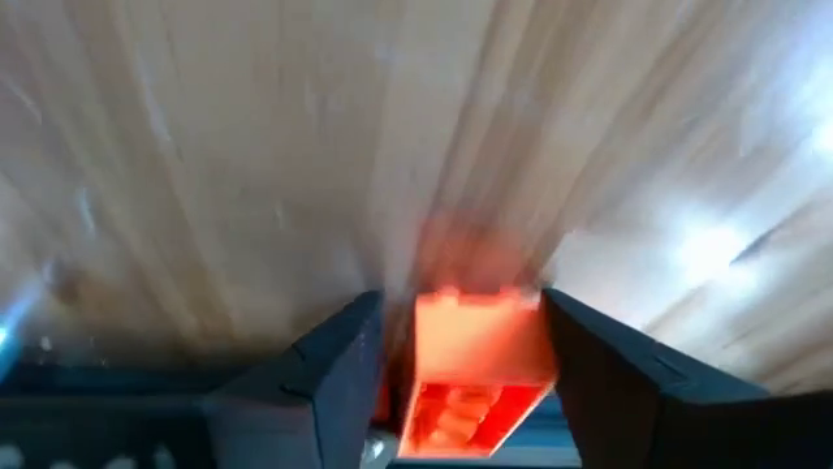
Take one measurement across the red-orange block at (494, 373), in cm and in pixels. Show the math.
Physical size ≈ 3.1 cm
Endpoints: (414, 373), (555, 373)
Apparent size = 555 - 414 = 141 px
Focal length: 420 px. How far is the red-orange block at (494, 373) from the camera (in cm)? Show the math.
Distance = focal length * physical size / apparent size = 420 * 3.1 / 141 = 9.2 cm
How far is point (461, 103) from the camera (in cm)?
6.8
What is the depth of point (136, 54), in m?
0.060
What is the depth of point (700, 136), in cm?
7.4
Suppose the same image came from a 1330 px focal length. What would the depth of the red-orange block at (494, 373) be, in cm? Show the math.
Distance = focal length * physical size / apparent size = 1330 * 3.1 / 141 = 29.2 cm
